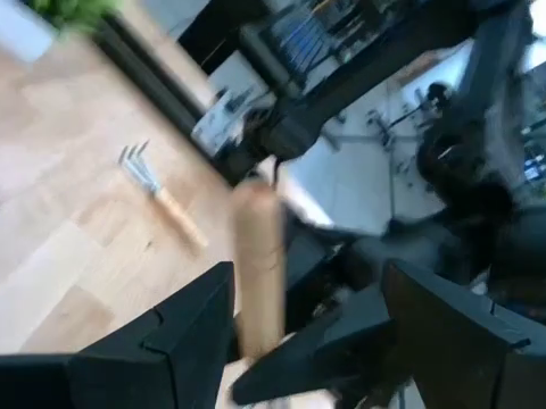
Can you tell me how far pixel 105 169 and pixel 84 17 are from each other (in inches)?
6.22

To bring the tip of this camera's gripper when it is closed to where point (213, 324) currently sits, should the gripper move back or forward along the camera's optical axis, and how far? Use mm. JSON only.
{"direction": "back", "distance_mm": 28}

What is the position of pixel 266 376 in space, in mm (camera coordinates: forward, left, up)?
(137, 2, -64)

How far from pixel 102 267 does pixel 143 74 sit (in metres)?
0.30

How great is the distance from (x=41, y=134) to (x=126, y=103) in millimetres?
140

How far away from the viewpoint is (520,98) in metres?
0.30

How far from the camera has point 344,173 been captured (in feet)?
11.03

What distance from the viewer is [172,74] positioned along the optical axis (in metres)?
0.59

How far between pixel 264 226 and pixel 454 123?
22.9cm

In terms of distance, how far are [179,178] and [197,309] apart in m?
0.46

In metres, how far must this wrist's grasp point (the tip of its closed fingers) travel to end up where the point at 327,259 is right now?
0.08

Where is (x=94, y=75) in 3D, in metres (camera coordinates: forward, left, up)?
(0.479, 0.233, 0.168)

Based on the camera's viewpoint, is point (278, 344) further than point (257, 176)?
No

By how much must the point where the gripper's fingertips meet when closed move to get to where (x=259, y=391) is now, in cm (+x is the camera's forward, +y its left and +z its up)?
(2.8, 1.5, -5.0)

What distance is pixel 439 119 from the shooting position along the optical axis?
0.29 m

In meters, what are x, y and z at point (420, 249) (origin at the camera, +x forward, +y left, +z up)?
(0.205, -0.082, -0.025)

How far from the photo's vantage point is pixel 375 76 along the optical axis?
467 mm

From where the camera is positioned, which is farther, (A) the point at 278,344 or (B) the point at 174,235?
(B) the point at 174,235

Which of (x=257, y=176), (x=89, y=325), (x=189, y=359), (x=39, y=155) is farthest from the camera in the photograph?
(x=257, y=176)

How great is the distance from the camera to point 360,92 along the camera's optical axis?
1.589 ft

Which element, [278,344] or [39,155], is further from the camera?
[39,155]

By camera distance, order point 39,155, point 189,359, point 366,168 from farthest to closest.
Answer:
point 366,168 → point 39,155 → point 189,359

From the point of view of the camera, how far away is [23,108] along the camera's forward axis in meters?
0.38

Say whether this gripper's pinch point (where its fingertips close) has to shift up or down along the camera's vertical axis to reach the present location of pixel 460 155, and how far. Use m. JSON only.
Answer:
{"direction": "up", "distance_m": 0.054}

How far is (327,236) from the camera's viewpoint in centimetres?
21.3

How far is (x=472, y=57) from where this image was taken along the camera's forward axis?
1.056 ft

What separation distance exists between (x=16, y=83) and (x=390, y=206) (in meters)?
3.83
